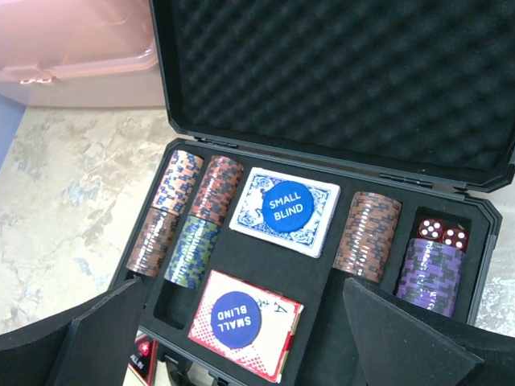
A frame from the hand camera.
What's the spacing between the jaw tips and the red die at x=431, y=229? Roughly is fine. 20 cm
